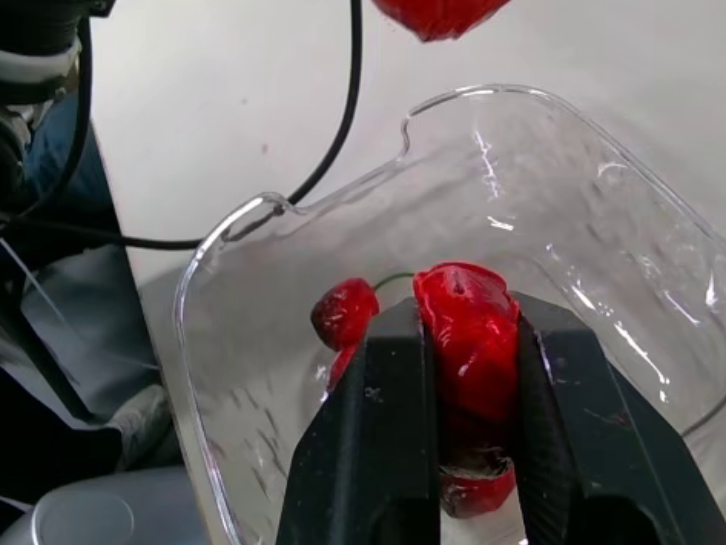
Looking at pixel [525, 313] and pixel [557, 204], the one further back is pixel [557, 204].
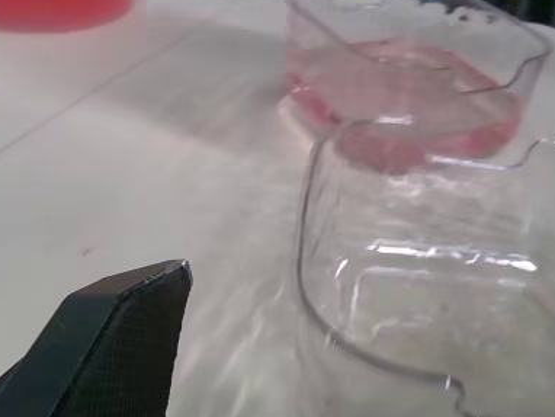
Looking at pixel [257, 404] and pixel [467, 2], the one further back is pixel [467, 2].
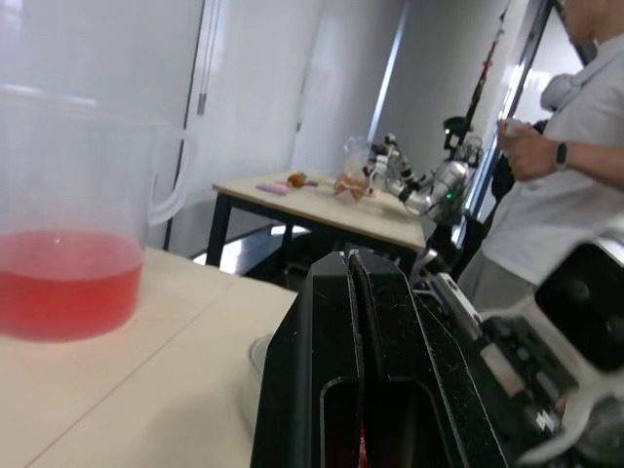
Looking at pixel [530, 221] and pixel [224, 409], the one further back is pixel [530, 221].
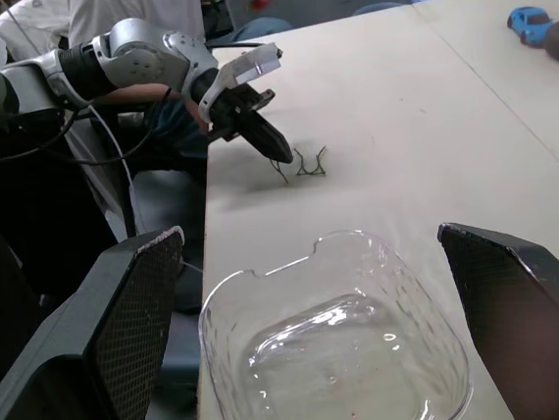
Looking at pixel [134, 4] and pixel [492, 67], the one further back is pixel [134, 4].
